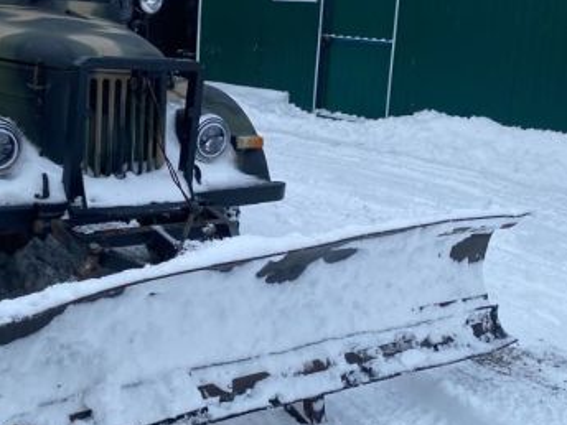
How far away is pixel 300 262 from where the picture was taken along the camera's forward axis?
3310mm

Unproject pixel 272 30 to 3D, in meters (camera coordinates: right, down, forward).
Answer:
(-0.16, -2.72, 12.58)

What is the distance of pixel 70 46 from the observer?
12.1 feet

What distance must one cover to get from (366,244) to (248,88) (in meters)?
9.79

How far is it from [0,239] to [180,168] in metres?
1.01

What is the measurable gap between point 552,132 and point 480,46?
4.48 ft

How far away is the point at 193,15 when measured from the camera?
52.7 ft

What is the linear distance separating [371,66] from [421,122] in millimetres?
1290

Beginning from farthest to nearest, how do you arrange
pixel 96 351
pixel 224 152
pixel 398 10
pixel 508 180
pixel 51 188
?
pixel 398 10 > pixel 508 180 > pixel 224 152 > pixel 51 188 > pixel 96 351

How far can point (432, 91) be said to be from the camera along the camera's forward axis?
10865 mm

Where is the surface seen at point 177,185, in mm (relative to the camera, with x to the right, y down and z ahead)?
(-503, -129, 3979)

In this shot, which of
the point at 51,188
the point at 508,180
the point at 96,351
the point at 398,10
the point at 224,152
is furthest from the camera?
the point at 398,10

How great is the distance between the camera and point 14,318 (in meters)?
2.60

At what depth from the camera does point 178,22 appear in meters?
16.0

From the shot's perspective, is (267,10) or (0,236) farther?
(267,10)

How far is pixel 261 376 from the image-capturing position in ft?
10.6

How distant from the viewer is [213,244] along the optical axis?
327cm

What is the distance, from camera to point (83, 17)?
4853 millimetres

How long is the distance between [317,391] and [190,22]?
44.4 feet

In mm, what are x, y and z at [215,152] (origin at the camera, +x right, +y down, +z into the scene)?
(-353, -311, 4353)

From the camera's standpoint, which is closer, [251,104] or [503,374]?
[503,374]

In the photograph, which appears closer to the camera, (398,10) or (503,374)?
(503,374)

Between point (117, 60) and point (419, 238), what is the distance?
4.95 feet
